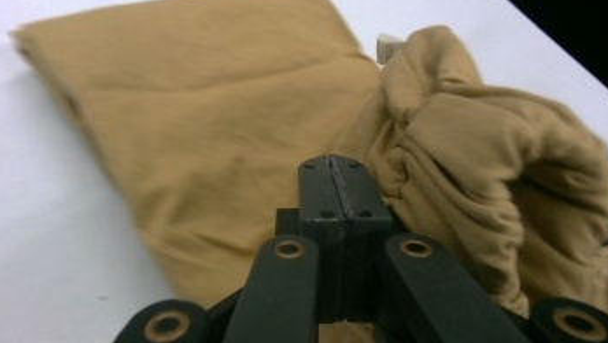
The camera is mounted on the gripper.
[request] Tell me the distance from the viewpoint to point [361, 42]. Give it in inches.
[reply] 11.0
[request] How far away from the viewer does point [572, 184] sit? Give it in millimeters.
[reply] 90
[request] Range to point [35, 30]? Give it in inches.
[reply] 6.2
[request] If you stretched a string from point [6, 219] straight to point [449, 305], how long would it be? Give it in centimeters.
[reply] 15.4
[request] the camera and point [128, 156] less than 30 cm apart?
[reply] Yep
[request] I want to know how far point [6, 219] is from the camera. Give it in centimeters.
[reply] 13.8
